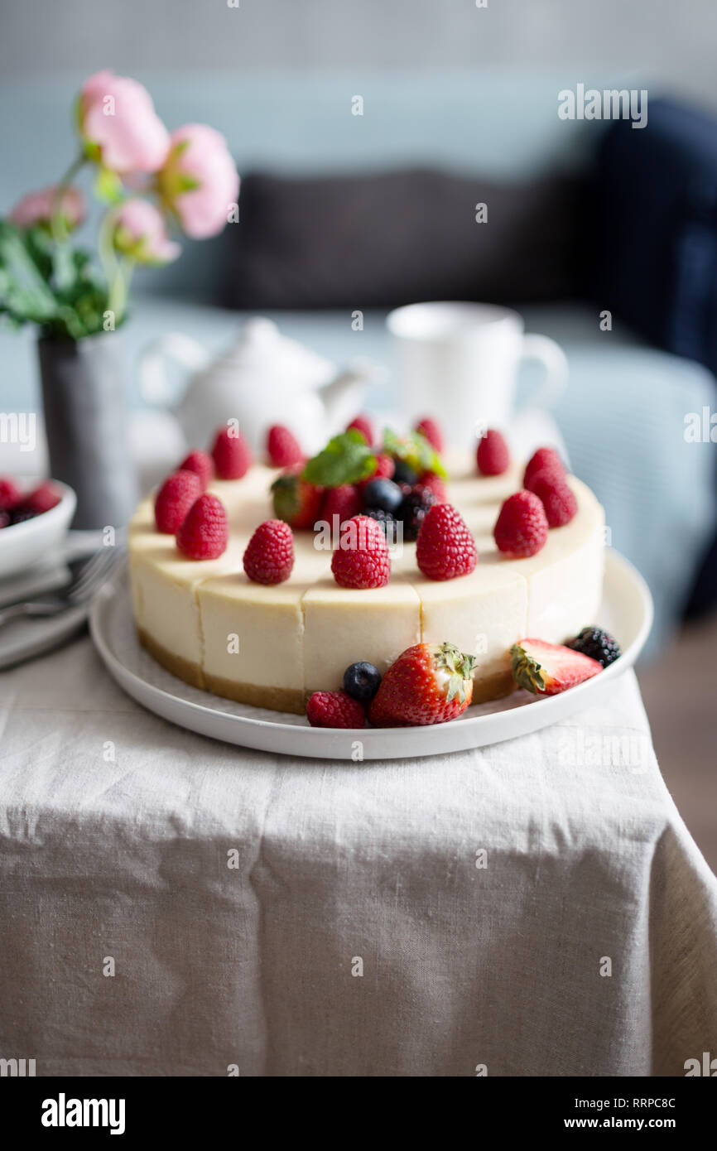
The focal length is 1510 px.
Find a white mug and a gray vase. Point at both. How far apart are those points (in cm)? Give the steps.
White mug: at (468, 365), depth ≈ 110.1 cm
Gray vase: at (89, 426), depth ≈ 100.8 cm
Difference across the image ≈ 26.4 cm
Depth difference = 110.1 − 100.8 = 9.3 cm
Straight-line distance = √(difference across the image² + depth difference²) = √(26.4² + 9.3²) = 28.0 cm
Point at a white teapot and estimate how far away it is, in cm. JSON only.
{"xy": [257, 386], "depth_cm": 103.0}
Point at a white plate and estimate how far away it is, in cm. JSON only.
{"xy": [366, 739], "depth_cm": 76.8}
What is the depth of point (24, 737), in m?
0.804
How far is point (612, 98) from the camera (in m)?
1.822
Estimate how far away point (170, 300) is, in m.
1.842
